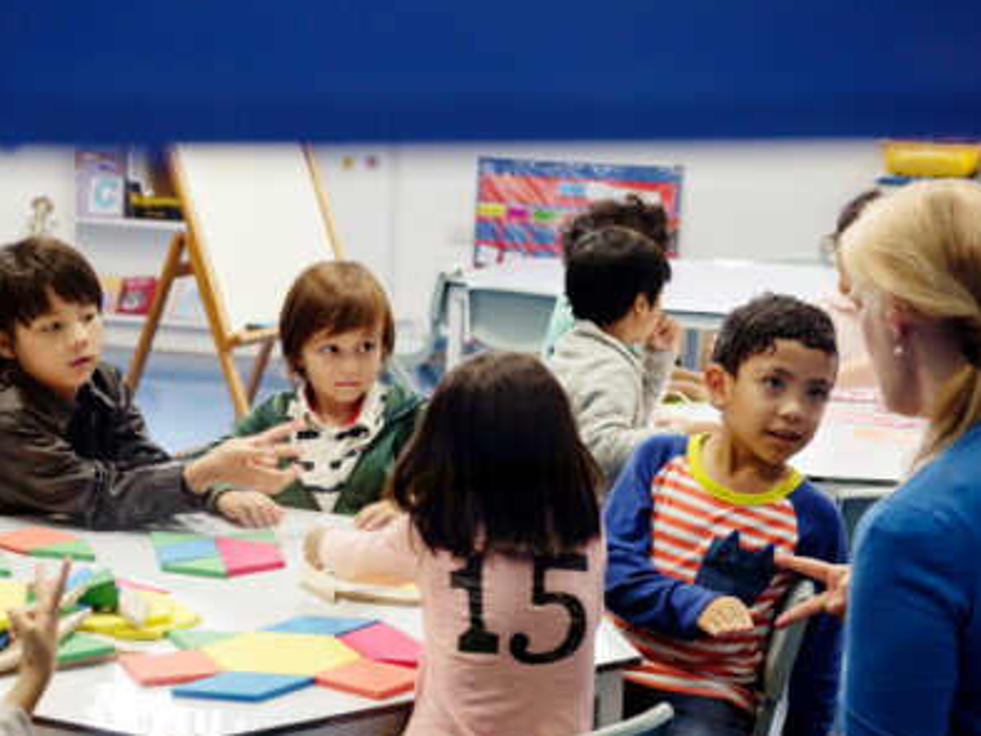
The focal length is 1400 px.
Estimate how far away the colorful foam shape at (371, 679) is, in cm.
170.6
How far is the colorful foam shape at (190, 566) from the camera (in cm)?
210.7
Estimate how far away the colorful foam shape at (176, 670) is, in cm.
170.5
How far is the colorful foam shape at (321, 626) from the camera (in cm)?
188.0
